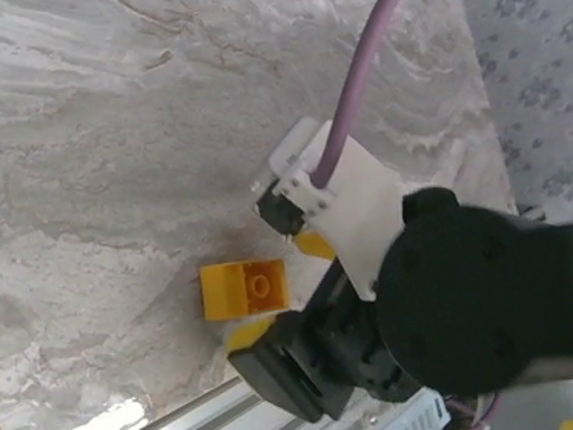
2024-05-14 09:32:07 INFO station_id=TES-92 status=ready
Q: Which sits further from the lens, the orange brick at column 225, row 292 or the surface at column 435, row 258?
A: orange brick at column 225, row 292
Q: Work out how far the surface at column 539, row 157 is from the camera's viewpoint. Give it in inches.
A: 30.1
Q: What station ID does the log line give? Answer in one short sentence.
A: The station ID is TES-92.
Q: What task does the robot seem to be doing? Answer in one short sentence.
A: It seems to be reaching to pick up an orange-yellow toy brick.
Q: So how far away from us is the surface at column 550, row 115 in this picture? Give it in inches.
A: 29.5
Q: Find which of the surface at column 56, row 76 and the surface at column 460, row 281 lies farther from the camera.
A: surface at column 56, row 76
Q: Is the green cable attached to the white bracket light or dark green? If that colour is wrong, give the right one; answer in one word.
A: Purple
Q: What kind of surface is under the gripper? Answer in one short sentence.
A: It is a greyish, marble-patterned surface.
